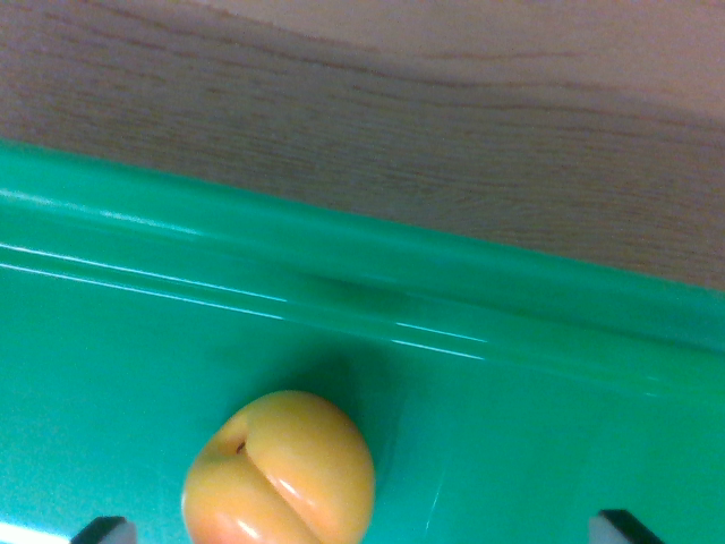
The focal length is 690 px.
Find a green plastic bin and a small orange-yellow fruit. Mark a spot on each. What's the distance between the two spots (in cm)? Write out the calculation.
Green plastic bin: pixel (527, 391), depth ≈ 26.5 cm
Small orange-yellow fruit: pixel (283, 476), depth ≈ 21.1 cm
Offset in the image plane ≈ 8.8 cm
Depth offset = 26.5 − 21.1 = 5.4 cm
Distance = √(offset in the image plane² + depth offset²) = √(8.8² + 5.4²) = 10.3 cm
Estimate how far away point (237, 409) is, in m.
0.259
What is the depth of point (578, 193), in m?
0.268
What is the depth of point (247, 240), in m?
0.134
